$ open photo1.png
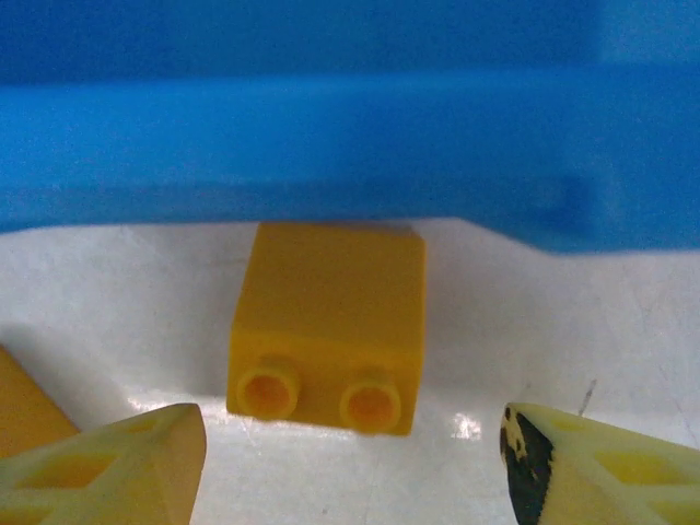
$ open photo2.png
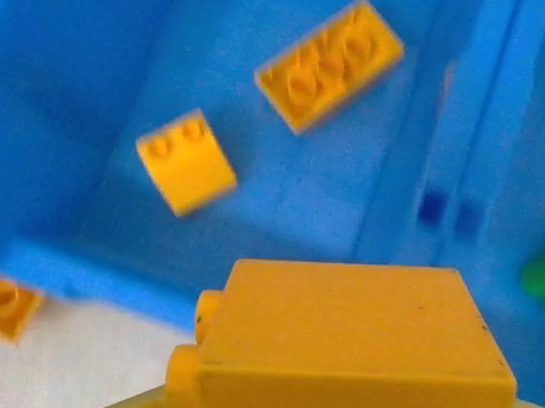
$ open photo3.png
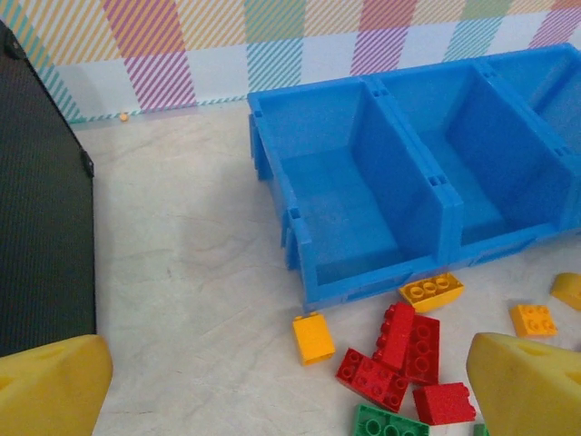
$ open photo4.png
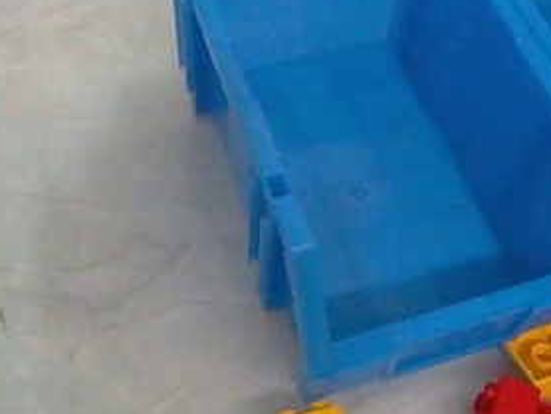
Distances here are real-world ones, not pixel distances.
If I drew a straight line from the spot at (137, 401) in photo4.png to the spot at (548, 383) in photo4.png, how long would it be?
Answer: 20.0 centimetres.
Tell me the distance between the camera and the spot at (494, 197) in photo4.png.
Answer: 43.1 centimetres.
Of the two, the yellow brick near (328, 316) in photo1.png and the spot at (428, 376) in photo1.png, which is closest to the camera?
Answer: The yellow brick near (328, 316) in photo1.png.
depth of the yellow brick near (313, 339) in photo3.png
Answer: 34.2 centimetres.
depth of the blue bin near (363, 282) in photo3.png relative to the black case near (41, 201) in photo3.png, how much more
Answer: 5.4 centimetres.
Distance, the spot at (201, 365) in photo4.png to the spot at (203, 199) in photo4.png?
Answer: 10.0 centimetres.
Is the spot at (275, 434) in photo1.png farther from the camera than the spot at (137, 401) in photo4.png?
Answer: No.
